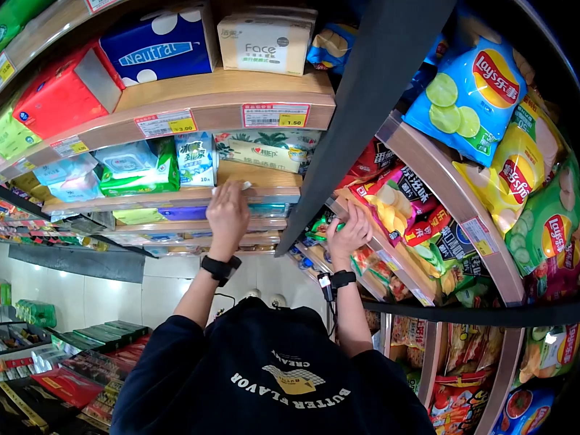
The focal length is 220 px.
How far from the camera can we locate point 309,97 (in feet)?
0.697

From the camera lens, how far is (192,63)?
0.668ft

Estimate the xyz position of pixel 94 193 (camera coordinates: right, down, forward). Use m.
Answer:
(-0.432, -0.059, 0.353)

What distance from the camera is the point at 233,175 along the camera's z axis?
46.2 cm

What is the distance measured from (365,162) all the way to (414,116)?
0.179 m

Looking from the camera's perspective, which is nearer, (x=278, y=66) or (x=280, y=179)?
(x=278, y=66)

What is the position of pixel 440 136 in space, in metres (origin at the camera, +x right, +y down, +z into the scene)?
(0.168, -0.088, 0.193)

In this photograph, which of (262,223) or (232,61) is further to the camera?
(262,223)

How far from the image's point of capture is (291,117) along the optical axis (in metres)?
0.228

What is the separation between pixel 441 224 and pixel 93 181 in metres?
0.719

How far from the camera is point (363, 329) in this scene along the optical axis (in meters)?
0.379

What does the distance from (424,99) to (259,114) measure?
0.590 ft

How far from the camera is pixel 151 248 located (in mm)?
1056

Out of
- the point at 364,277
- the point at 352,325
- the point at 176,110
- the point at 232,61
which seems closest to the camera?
the point at 176,110

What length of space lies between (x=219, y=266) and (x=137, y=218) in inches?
15.69

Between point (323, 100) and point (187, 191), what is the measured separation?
0.346m

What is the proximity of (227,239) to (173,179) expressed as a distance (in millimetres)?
167

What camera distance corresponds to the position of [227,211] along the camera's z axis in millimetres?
368

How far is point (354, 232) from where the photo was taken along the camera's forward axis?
1.480 ft

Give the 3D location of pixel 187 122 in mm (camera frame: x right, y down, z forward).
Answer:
(-110, -106, 211)

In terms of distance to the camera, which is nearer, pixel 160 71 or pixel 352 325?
pixel 160 71

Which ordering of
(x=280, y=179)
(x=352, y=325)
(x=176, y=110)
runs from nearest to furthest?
(x=176, y=110), (x=352, y=325), (x=280, y=179)

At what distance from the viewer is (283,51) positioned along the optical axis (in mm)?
196
